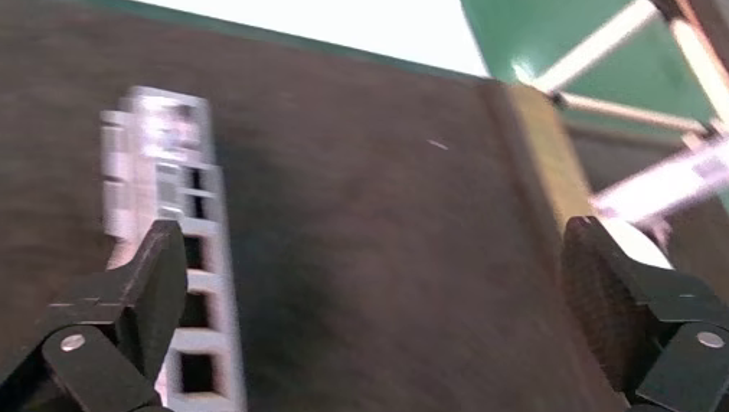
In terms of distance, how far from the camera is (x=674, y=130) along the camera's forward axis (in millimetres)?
1393

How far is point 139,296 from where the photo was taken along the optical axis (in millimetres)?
123

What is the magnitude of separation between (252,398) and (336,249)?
7.9cm

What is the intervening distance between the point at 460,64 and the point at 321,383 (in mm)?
441

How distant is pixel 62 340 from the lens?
106 millimetres

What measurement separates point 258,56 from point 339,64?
4.9 centimetres

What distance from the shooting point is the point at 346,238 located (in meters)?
0.288

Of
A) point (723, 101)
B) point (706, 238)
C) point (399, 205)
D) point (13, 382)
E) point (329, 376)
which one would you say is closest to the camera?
point (13, 382)

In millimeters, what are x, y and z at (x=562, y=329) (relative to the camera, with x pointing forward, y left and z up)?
(334, -104, -65)

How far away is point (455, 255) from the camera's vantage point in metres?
0.320

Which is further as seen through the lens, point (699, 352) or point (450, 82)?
point (450, 82)

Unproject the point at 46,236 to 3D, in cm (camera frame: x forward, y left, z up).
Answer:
(21.4, 11.1, -1.1)

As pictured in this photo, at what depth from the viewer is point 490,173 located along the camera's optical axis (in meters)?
0.360

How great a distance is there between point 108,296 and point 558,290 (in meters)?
0.275

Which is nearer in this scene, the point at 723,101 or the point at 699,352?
the point at 699,352

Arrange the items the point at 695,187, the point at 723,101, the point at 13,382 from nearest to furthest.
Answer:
the point at 13,382 → the point at 695,187 → the point at 723,101

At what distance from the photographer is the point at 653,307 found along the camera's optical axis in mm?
121

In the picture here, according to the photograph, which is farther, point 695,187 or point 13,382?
point 695,187

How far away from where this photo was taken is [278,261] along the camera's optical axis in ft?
0.865

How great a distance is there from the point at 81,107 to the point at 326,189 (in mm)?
111

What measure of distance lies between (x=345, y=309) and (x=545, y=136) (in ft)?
0.631

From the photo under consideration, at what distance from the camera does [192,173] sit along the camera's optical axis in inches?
9.14

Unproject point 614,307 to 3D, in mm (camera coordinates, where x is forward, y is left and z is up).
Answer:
(137, -54, -22)
